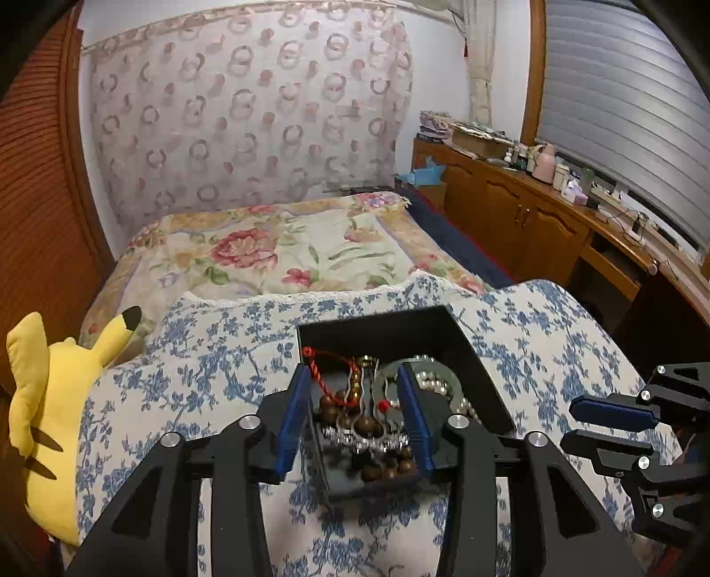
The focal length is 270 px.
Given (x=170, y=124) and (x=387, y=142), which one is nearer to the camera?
(x=170, y=124)

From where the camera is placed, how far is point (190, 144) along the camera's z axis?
132.4 cm

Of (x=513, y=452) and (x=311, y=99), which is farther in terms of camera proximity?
(x=311, y=99)

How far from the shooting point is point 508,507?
14.2 cm

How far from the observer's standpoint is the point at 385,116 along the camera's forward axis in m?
1.654

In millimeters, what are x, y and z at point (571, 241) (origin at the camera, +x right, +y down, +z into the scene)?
(1018, -285, 962)

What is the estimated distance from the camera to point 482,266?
891 mm

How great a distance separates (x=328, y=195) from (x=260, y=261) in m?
1.311

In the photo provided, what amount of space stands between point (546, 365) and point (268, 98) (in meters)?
1.935

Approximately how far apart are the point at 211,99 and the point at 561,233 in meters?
2.141

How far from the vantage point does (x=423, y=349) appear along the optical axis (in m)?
0.248

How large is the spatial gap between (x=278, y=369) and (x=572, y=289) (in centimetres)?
147.7

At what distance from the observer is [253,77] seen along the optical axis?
1204 mm

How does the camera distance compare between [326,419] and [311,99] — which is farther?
[311,99]

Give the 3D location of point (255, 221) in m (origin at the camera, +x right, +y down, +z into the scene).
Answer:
(-0.421, -0.341, 1.074)

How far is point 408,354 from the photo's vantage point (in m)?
0.249

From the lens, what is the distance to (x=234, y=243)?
948mm

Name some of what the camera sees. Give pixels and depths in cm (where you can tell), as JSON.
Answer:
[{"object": "rose-patterned cover", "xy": [275, 253], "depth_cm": 90.2}, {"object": "yellow plush toy", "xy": [49, 399]}, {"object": "black box", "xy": [377, 329], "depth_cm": 22.5}, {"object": "red cord bracelet", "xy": [329, 372]}, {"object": "blue-flowered cloth", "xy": [213, 363], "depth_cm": 23.6}]
